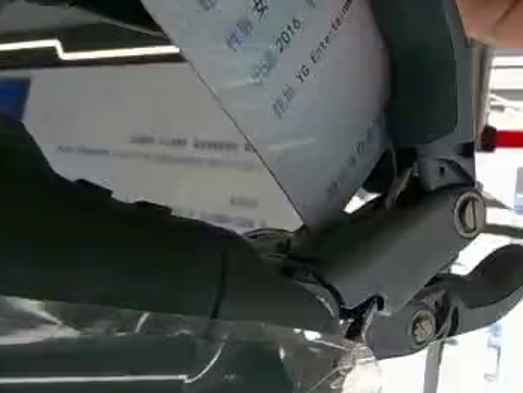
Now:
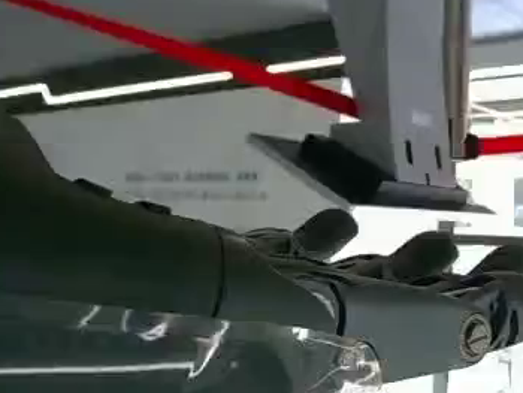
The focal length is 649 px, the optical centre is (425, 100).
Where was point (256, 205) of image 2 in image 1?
[260, 175]
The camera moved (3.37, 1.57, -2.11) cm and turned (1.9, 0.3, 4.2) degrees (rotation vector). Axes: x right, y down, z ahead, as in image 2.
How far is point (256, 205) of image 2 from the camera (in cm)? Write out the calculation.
Same point in image 1: (260, 175)
Lens distortion: small
With the camera's turn undone = (260, 175) rotated by (-1.9, -0.3, -4.2) degrees = (262, 209)
Shift in x = 262 - 256 = 6 px, too small to triangulate
Depth ~ 304.2 cm
